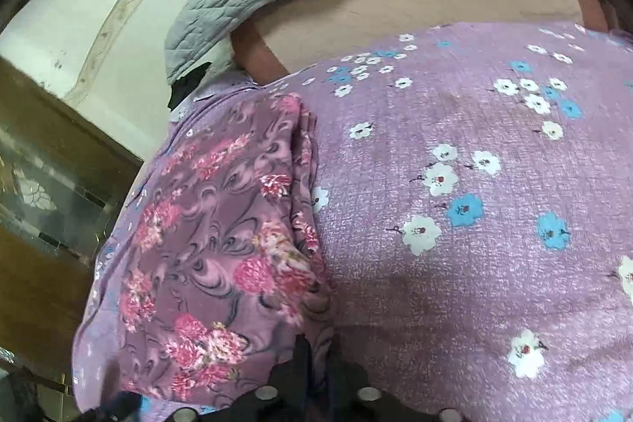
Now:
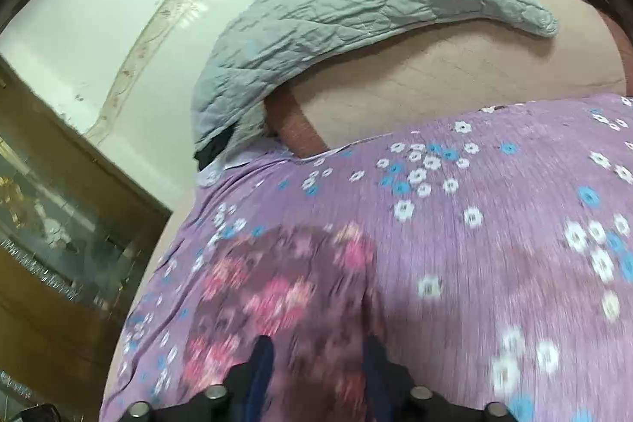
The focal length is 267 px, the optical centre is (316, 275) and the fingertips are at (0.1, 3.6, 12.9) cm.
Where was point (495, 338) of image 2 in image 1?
[425, 152]
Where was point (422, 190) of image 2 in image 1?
[361, 76]
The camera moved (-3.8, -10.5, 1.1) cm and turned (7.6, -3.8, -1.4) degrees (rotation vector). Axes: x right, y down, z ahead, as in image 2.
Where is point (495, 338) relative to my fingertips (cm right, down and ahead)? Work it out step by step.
In image 1: (425, 152)
Lens distortion: too large to triangulate
Estimated depth ≈ 15.2 cm
Right of the camera ≈ 12.5 cm
Down from the camera ≈ 4.4 cm
From the fingertips = (right, down, depth) − fingertips = (12.5, 4.4, 15.2) − (0.1, 3.6, 12.9) = (12.4, 0.8, 2.3) cm
Between the fingers? no
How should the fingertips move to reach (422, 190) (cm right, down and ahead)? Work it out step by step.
In image 1: (361, 76)
Lens distortion: too large to triangulate
Estimated depth ≈ 25.7 cm
Right of the camera ≈ 11.3 cm
Down from the camera ≈ -9.0 cm
From the fingertips = (right, down, depth) − fingertips = (11.3, -9.0, 25.7) − (0.1, 3.6, 12.9) = (11.2, -12.6, 12.8) cm
Between the fingers? no
